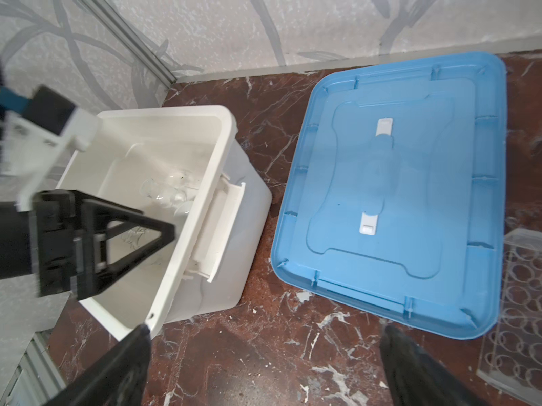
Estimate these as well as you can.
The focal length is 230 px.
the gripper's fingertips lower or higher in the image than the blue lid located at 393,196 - lower
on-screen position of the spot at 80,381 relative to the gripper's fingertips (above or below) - below
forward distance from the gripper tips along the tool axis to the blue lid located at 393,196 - 21 cm
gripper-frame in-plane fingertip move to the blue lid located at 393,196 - right: 17 cm / down: 4 cm
